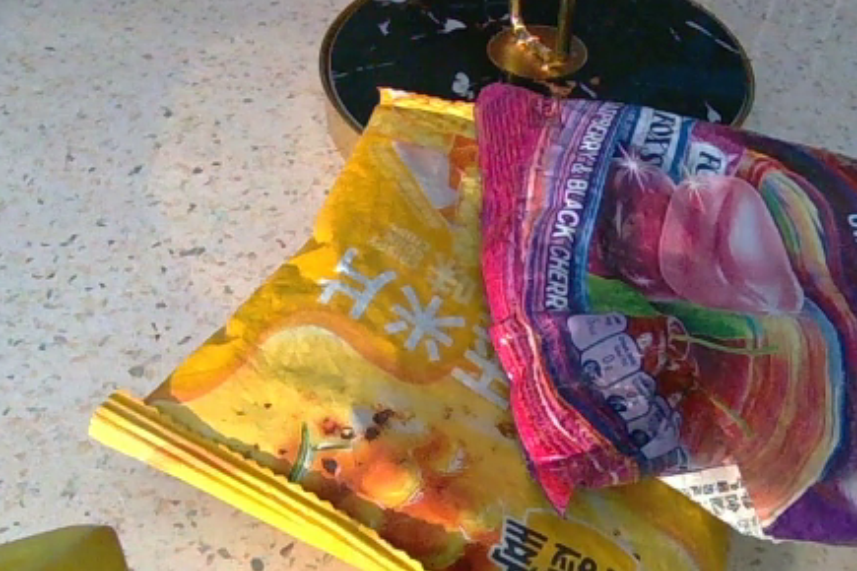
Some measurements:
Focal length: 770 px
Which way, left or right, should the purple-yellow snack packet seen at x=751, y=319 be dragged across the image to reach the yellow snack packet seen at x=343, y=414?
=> left
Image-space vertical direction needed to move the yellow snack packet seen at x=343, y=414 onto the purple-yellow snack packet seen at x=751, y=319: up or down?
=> up
